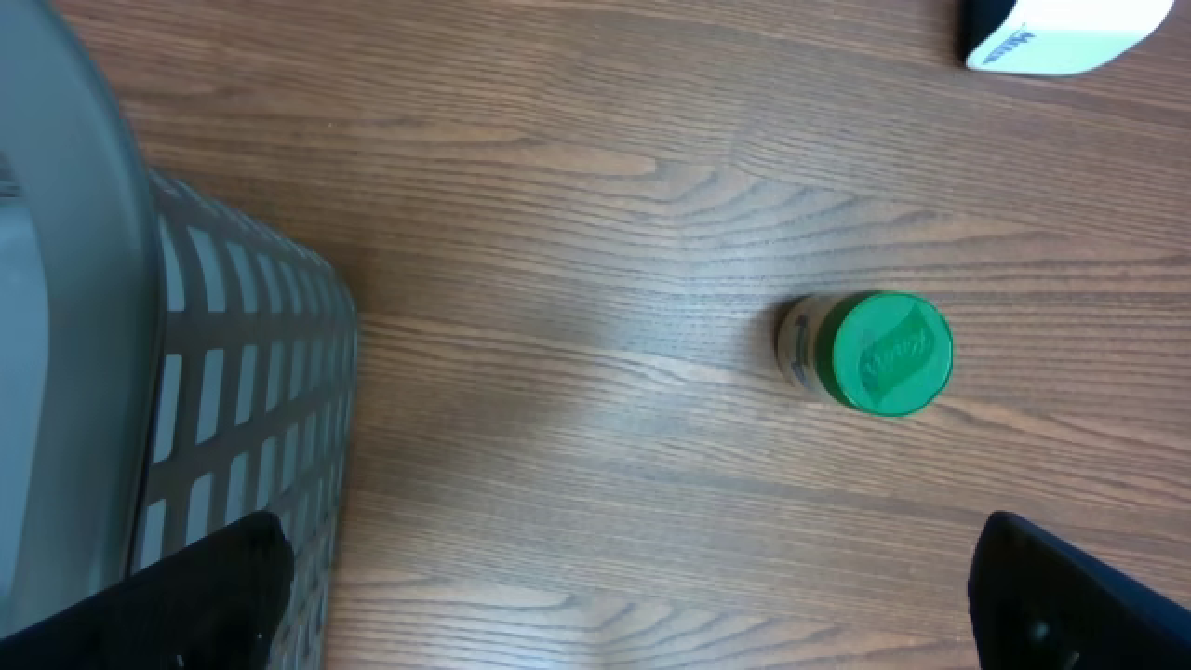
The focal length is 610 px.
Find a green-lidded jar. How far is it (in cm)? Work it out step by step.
Location: (866, 345)
Endpoints: (776, 344), (951, 359)
Apparent span = √((951 - 776)² + (359 - 344)²) = 176 px
True span ≈ 9.5 cm
Distance from the camera = focal length × true span / apparent span = 610 × 9.5 / 176 = 32.9 cm
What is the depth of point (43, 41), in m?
0.101
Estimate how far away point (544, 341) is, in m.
0.383
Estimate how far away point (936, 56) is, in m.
0.387
